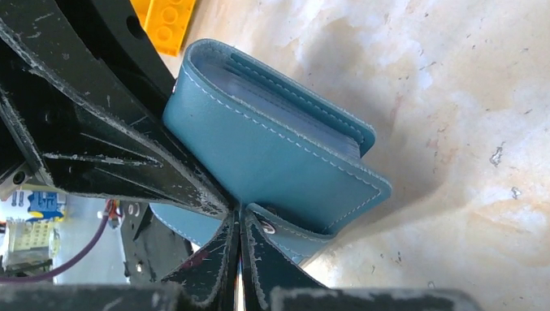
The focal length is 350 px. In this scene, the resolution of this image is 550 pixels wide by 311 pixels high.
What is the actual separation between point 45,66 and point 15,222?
30.14 inches

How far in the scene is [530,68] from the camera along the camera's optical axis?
105 mm

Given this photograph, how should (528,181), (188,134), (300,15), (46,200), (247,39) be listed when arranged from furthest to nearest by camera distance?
(46,200), (247,39), (300,15), (188,134), (528,181)

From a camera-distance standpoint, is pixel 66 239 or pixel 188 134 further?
pixel 66 239

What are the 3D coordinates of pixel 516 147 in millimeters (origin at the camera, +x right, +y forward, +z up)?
(69, 105, 2)

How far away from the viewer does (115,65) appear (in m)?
0.13

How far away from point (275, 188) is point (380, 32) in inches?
3.05

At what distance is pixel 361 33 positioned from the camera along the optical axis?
0.503 feet

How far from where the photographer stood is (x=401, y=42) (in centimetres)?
13.8

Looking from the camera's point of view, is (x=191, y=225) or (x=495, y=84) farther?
(x=191, y=225)

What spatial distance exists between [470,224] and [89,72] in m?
0.13

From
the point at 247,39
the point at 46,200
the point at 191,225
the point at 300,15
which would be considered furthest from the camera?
the point at 46,200

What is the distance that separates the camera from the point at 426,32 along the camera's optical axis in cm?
13.1

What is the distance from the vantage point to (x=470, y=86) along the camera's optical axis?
0.383 ft

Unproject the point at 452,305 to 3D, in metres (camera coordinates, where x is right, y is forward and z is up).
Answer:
(0.017, 0.033, -0.014)

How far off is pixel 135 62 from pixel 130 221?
0.821ft

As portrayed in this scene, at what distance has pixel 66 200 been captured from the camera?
0.67 m

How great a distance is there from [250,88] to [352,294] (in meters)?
0.09

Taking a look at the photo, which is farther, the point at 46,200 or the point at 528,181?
the point at 46,200

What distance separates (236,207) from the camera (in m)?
0.14

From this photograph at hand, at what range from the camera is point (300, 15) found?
0.611 ft

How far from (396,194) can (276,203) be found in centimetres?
4.5

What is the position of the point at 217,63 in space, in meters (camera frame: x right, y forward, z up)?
(-0.019, 0.117, 0.030)
